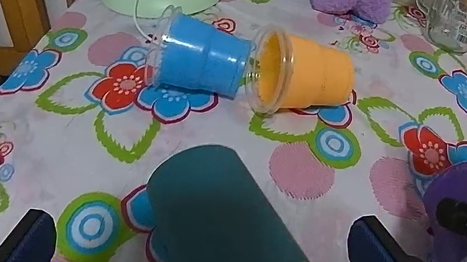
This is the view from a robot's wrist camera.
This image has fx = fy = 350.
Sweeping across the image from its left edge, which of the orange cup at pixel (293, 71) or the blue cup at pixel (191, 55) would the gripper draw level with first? the blue cup
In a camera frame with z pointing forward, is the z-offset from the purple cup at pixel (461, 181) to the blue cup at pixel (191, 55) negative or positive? positive
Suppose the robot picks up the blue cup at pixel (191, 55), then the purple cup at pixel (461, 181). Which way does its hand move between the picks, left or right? right
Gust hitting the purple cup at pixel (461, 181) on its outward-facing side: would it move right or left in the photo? left
